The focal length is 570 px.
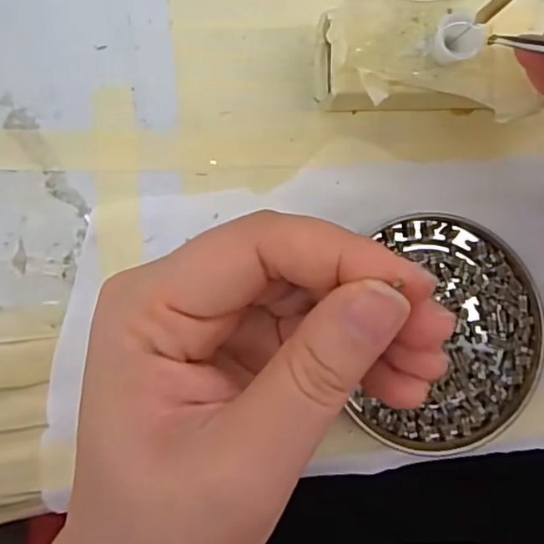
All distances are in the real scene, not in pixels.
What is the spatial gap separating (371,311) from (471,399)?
0.10m

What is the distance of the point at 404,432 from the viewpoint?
0.709 feet

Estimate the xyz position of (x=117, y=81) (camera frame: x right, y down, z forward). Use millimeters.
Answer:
(-58, -73, 208)

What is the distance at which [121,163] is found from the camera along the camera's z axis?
0.21m

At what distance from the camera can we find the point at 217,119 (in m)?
0.21

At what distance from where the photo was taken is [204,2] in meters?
0.20

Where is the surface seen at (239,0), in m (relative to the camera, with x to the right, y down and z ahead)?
(-0.013, -0.105, 0.204)

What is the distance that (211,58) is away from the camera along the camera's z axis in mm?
207

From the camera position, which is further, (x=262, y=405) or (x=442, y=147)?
(x=442, y=147)

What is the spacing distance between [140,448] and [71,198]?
0.10 m

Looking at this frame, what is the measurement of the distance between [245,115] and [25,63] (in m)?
0.08

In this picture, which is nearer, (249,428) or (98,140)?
(249,428)

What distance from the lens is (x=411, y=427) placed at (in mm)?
216

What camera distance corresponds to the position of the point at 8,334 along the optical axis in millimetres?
219

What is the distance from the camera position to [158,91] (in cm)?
20.9

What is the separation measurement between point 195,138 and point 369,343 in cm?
10.9

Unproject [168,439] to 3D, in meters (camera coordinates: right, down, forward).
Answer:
(-0.023, 0.036, 0.150)

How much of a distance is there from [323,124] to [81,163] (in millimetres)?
90

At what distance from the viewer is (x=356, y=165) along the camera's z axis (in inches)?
8.28

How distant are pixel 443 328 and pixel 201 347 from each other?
0.202ft
